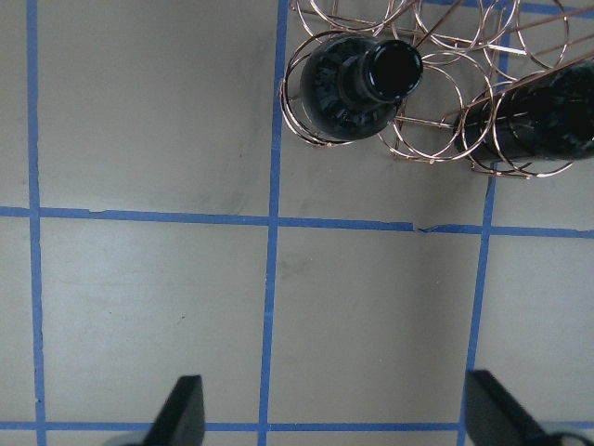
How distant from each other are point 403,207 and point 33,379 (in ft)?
1.453

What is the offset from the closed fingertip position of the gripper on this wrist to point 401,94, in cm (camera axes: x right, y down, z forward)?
(3.6, -12.0, 4.4)

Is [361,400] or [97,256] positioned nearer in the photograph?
[97,256]

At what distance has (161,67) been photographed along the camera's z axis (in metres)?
0.429

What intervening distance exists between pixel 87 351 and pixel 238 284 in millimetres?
179

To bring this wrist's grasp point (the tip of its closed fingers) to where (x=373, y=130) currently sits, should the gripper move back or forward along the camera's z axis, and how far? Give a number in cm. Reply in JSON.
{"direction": "forward", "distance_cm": 13.4}

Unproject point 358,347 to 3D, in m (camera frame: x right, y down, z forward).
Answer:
(0.064, 0.144, 0.488)

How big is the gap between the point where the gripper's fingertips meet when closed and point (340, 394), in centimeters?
36.4

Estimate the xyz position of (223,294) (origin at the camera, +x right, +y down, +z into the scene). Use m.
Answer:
(-0.086, 0.080, 0.466)

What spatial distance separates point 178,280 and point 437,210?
29.2cm

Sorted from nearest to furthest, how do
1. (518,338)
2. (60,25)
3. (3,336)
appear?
1. (60,25)
2. (3,336)
3. (518,338)

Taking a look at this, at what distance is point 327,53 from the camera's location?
0.923 feet

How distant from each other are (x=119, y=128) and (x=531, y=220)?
17.95 inches

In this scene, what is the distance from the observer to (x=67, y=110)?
42.7cm

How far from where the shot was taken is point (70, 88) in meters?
0.425

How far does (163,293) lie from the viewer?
46.1cm

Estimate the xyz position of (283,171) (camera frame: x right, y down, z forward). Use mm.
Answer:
(-20, -52, 453)

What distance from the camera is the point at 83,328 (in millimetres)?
459

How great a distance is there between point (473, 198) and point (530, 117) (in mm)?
161

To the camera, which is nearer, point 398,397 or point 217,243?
point 217,243

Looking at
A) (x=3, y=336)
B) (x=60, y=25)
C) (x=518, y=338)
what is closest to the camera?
(x=60, y=25)

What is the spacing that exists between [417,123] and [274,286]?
0.234 m

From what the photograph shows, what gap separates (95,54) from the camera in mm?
422

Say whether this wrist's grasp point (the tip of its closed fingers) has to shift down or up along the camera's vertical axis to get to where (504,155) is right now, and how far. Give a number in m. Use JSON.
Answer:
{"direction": "up", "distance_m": 0.117}

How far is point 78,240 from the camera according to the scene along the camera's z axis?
44.6 centimetres

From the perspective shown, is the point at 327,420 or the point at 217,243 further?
the point at 327,420

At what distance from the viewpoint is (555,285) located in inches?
19.55
